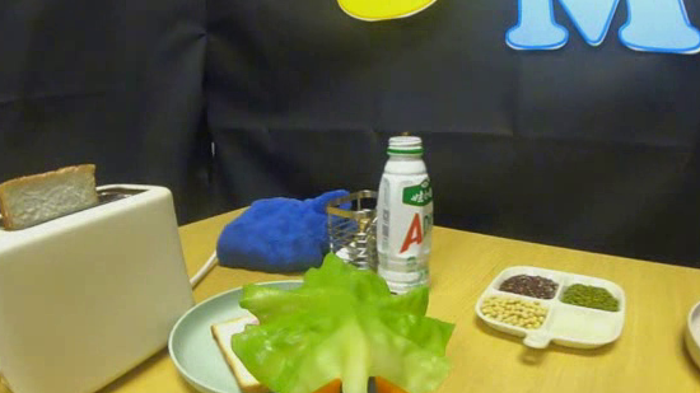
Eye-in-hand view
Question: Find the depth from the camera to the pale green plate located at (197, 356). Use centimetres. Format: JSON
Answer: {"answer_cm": 33}

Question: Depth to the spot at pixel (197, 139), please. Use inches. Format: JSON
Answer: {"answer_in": 46}

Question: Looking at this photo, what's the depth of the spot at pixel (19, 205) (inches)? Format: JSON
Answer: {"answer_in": 11}

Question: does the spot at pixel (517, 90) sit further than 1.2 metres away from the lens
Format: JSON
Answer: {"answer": false}

